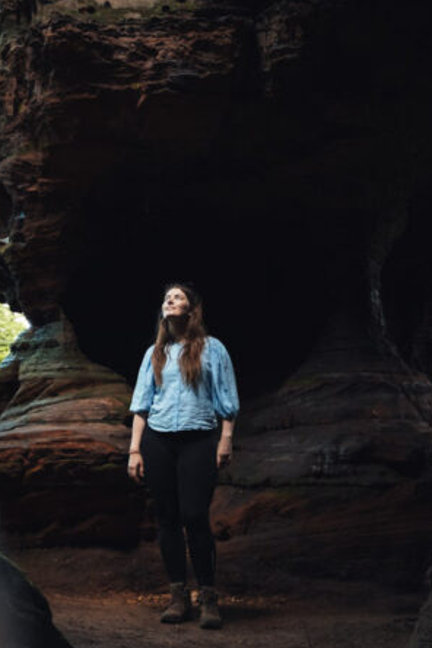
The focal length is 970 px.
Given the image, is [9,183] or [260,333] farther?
[260,333]

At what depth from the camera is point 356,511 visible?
906cm

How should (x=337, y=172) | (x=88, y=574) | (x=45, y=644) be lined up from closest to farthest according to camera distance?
(x=45, y=644)
(x=88, y=574)
(x=337, y=172)

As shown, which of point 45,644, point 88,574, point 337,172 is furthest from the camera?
point 337,172

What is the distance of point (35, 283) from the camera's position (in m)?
10.9

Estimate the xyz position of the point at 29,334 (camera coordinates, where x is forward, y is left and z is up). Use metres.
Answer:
(11.57, 2.23, -0.13)

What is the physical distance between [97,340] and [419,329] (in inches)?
161

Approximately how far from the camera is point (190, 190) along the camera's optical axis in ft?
35.3

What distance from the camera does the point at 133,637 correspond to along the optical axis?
6148 millimetres

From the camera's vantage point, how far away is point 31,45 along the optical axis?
31.6ft

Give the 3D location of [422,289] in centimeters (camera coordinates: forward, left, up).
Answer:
(1220, -261, 44)

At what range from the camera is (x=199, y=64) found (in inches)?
373

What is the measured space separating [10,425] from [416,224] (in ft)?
17.0

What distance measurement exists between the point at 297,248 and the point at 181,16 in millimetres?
3261

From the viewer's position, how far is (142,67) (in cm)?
947

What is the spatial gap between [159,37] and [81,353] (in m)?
3.65

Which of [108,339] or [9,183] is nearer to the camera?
[9,183]

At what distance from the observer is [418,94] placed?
10.1 m

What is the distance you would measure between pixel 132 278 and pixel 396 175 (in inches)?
137

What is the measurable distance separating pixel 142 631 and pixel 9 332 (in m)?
19.3

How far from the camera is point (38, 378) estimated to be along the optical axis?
35.1 ft

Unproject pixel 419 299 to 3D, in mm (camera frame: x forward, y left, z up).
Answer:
(12207, -2572, 307)

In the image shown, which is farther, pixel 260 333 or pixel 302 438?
pixel 260 333
